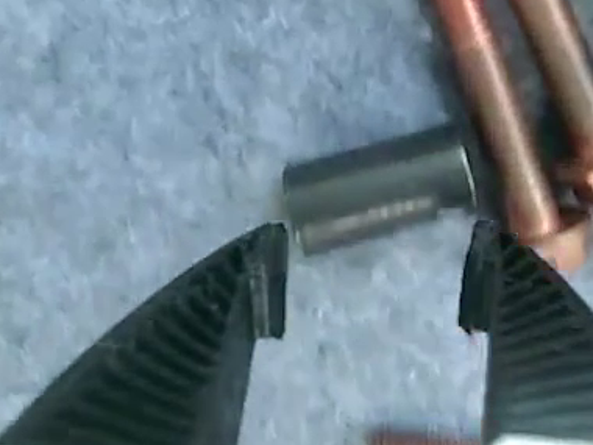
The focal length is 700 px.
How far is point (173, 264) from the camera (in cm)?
14.8
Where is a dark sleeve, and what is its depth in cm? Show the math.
Location: (376, 188)
Edges: (285, 213), (477, 163)
Size in the image = √((477 - 285)² + (213 - 163)²) = 198 px
Real size ≈ 3.9 cm
Depth = focal length × real size / size in the image = 700 × 3.9 / 198 = 13.8 cm
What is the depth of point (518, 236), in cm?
13.6
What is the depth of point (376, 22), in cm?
14.0
